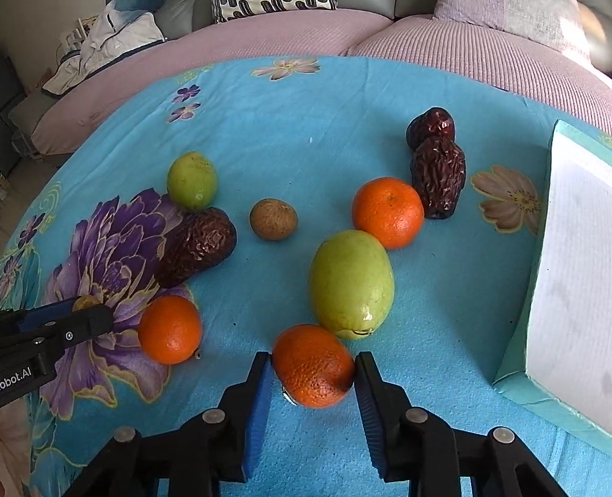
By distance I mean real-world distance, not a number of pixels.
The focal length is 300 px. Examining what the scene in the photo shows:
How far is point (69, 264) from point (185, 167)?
138mm

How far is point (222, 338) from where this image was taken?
0.142 m

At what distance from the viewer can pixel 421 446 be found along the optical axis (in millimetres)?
59

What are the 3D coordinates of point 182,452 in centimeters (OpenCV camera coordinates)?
(-3.2, 5.0, 5.6)

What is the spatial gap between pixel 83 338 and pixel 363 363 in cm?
15.4

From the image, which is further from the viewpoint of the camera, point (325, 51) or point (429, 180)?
point (325, 51)

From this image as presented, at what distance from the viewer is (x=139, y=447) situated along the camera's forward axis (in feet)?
0.186

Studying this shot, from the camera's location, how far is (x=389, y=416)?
7.3cm

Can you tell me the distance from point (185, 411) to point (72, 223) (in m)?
0.229

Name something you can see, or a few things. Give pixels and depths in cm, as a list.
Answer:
- brown nut-like fruit (274,219): 15.9 cm
- large green fruit (351,286): 11.7 cm
- small green fruit (192,180): 18.7 cm
- orange (315,366): 10.3 cm

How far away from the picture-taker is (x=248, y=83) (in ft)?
1.045

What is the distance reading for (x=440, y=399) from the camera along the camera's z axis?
0.353 ft

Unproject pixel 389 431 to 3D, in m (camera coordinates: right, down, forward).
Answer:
(0.023, 0.049, 0.067)

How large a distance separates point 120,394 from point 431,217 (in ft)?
0.686

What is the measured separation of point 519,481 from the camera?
0.139 feet

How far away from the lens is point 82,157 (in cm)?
31.1

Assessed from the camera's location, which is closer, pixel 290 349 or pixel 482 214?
pixel 290 349

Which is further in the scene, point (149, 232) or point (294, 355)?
point (149, 232)
